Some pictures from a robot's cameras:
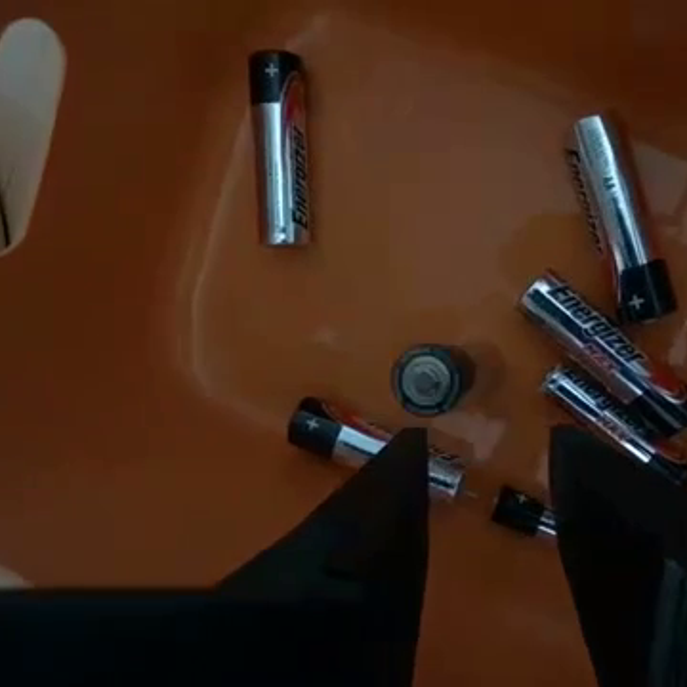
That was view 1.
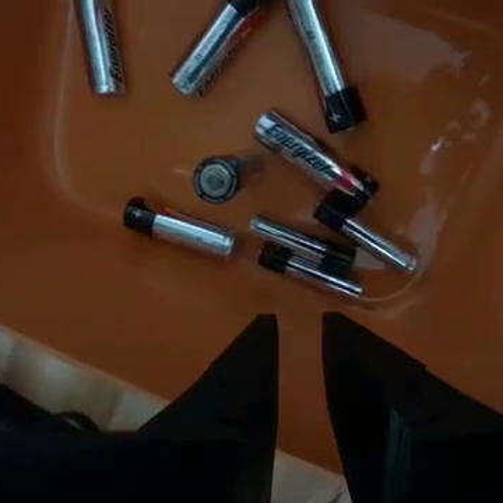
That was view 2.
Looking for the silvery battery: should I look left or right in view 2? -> Left
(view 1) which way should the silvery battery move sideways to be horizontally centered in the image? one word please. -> Left
